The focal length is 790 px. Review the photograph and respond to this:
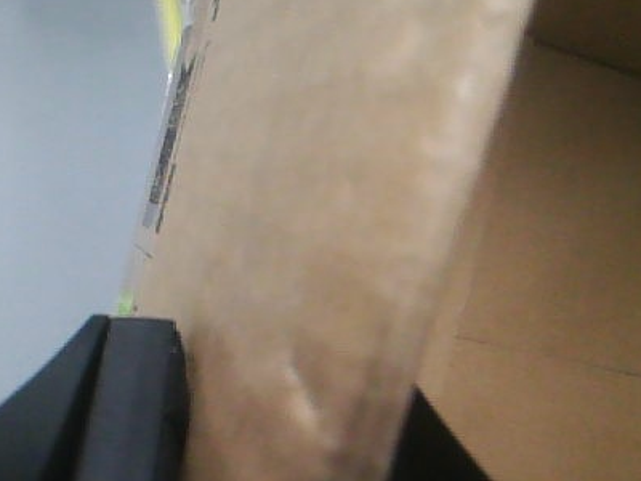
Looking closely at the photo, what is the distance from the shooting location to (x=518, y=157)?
1.199 feet

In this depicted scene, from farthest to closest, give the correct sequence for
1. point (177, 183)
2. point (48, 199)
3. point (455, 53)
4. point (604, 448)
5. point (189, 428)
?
point (48, 199) > point (604, 448) > point (177, 183) > point (189, 428) > point (455, 53)

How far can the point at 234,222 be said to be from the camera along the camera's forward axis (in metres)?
0.112

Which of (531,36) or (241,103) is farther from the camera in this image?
(531,36)

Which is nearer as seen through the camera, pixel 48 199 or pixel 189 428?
pixel 189 428

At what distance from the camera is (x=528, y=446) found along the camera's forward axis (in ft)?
1.146

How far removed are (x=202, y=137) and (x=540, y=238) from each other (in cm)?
23.8

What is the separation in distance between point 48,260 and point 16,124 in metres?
0.280

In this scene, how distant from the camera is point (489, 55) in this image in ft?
0.223

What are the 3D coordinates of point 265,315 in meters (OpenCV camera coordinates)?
(-0.006, 0.008, 0.088)

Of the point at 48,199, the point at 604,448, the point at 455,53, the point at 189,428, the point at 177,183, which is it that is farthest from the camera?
the point at 48,199

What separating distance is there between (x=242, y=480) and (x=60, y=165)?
4.372ft

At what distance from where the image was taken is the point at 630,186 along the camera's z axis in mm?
371

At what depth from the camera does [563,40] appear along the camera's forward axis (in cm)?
35.0

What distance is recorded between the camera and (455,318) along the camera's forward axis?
0.360 m

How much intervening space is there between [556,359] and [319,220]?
30.1 cm

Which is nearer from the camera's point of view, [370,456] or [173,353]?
[370,456]

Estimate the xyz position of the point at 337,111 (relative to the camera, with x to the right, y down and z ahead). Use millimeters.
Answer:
(2, -14, 85)

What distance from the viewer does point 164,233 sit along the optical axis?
179 mm

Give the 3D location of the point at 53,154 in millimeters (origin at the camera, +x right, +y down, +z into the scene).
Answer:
(-464, -149, 1334)

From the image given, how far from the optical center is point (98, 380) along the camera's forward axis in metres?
0.098

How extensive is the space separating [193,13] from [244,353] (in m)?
0.219
